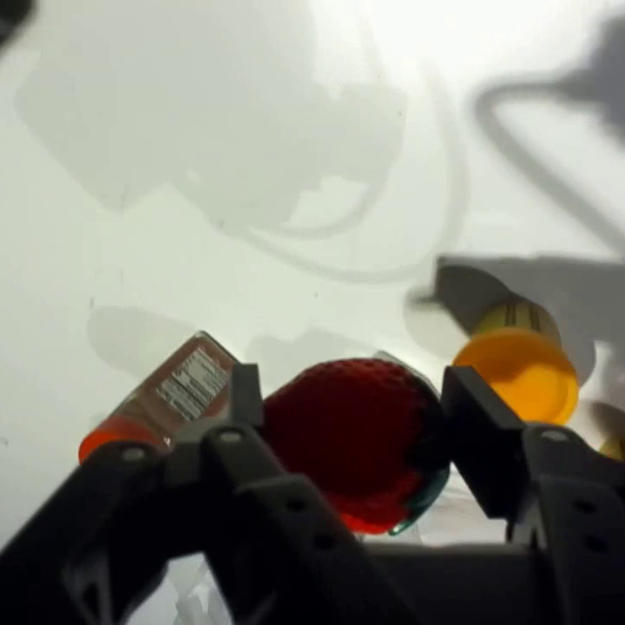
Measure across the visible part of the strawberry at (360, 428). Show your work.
Physical size: about 4.4 cm
Opposite edges: (302, 371), (433, 500)
Size in pixels = sqrt((433 - 302)^2 + (500 - 371)^2) = 184 px
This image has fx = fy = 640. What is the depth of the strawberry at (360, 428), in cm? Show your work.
Depth = focal length * physical size / size in pixels = 640 * 4.4 / 184 = 15.3 cm
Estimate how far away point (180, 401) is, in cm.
33.6
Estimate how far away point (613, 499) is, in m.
0.098
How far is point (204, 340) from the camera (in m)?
0.381
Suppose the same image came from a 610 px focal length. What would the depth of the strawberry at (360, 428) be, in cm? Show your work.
Depth = focal length * physical size / size in pixels = 610 * 4.4 / 184 = 14.6 cm
